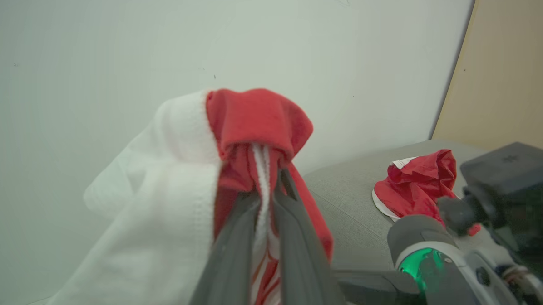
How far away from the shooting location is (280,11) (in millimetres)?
594

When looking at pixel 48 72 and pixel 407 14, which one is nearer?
pixel 48 72

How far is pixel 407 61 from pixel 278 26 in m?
0.68

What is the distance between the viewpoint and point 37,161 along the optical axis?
0.42m

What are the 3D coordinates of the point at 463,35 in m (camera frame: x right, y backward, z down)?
(0.990, -1.127, -0.606)

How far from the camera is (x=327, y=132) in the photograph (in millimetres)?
869

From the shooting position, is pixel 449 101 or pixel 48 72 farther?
pixel 449 101

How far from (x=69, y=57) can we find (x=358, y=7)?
79.3 centimetres

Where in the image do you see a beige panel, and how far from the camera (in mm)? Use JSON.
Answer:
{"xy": [510, 64], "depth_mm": 927}

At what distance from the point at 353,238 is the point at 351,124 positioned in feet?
1.81

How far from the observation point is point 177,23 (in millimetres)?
478

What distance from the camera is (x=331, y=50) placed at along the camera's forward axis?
2.408 feet

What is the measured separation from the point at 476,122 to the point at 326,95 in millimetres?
845

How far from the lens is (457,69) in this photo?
1097 mm

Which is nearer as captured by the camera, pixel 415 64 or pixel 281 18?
pixel 281 18

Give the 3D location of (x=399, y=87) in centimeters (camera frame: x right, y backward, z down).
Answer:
(58.4, -101.4, -29.7)

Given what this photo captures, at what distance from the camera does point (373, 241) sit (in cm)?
47.0

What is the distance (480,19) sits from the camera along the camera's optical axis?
98.9 centimetres
